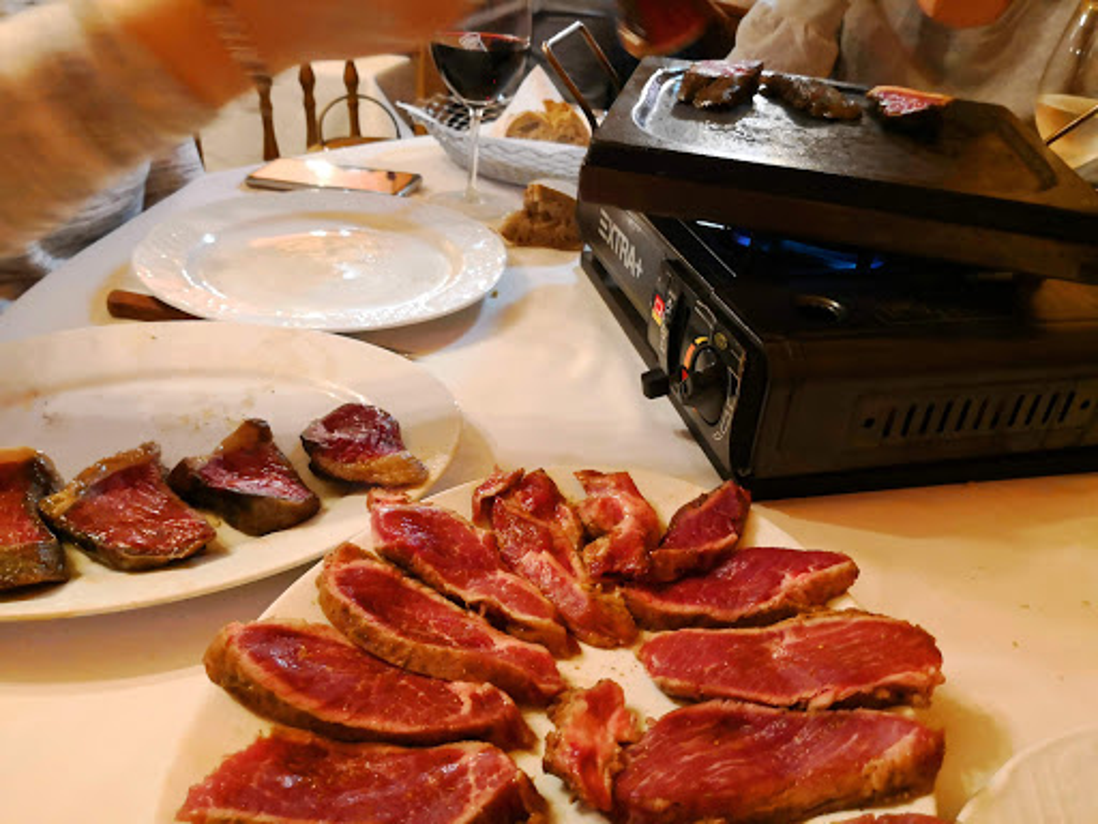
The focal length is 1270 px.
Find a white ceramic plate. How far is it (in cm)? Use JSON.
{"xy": [322, 260], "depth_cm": 93.2}
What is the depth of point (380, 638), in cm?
63.9
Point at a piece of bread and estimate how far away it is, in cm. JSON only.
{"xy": [552, 125], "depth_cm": 112.6}
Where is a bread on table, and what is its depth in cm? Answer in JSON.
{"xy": [545, 217], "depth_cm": 99.9}
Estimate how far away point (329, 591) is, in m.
0.643
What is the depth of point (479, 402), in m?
0.817
